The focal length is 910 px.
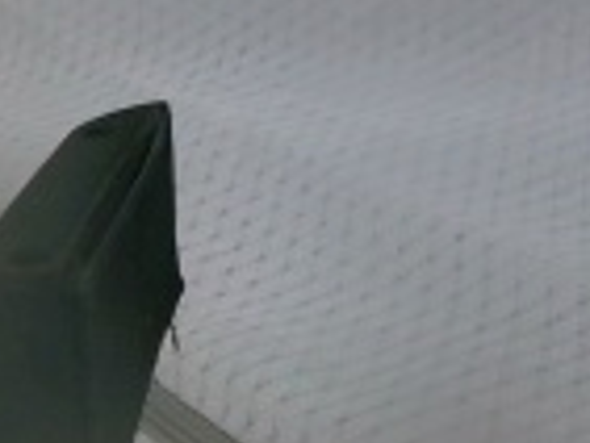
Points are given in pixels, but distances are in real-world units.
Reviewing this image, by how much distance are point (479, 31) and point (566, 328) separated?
0.312ft

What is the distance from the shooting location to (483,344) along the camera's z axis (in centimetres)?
17.9

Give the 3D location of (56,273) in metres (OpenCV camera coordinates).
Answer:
(-0.019, 0.004, 0.073)

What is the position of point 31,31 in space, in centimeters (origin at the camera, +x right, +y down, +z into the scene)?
(-8.0, -5.8, 27.6)

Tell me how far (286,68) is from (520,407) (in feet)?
0.39

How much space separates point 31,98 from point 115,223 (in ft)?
0.62

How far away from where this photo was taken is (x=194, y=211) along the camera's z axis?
0.22m

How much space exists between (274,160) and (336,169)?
1.7 centimetres

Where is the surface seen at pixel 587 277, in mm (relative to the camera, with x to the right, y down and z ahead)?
(60, 11, 185)

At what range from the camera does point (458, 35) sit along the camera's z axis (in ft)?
0.79

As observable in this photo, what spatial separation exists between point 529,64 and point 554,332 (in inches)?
3.17

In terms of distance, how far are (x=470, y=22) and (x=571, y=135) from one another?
0.161ft

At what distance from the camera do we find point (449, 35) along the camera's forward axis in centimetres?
24.1

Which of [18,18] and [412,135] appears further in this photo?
[18,18]

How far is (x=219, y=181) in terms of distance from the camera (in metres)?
0.22

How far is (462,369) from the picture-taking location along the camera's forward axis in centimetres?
17.6

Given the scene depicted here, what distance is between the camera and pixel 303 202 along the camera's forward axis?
0.697ft

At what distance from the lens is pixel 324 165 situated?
220mm

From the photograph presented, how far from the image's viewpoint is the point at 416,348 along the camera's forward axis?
0.596ft
